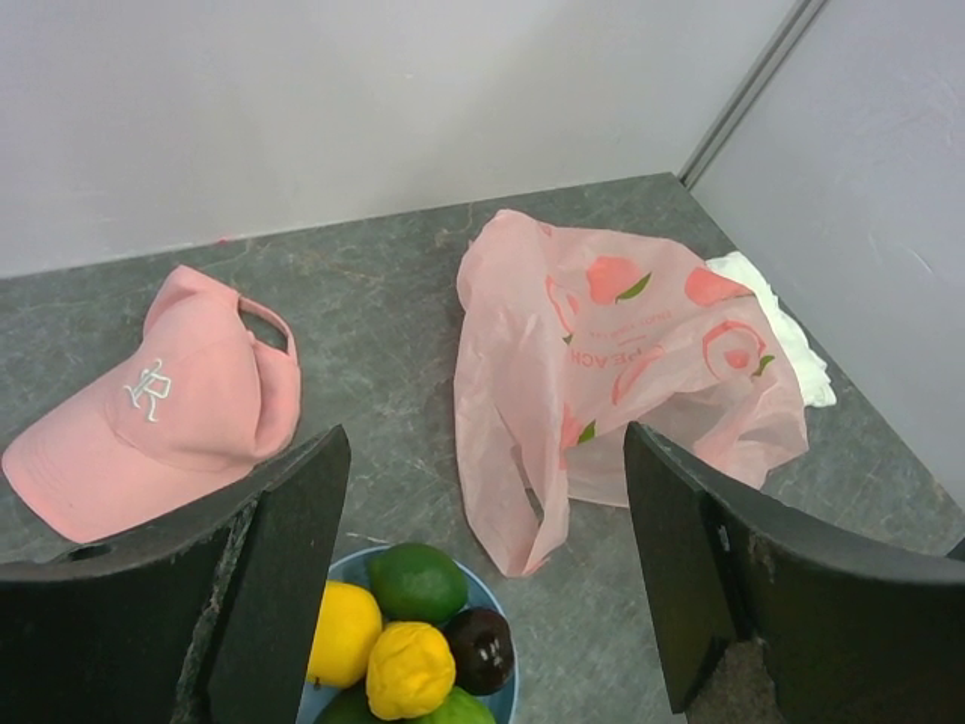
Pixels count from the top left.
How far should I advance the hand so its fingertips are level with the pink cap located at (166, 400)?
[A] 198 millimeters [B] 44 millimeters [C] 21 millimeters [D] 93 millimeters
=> [A]
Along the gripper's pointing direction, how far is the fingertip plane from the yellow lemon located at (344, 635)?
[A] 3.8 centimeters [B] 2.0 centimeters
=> [A]
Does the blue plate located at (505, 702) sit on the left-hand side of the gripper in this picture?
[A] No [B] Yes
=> [A]
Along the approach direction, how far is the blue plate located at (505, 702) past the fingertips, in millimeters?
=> 12 millimeters
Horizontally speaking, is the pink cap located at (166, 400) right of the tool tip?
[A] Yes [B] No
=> [B]
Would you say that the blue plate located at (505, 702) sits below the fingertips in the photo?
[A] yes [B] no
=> [A]
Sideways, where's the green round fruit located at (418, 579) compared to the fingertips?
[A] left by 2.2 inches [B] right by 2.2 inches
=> [A]
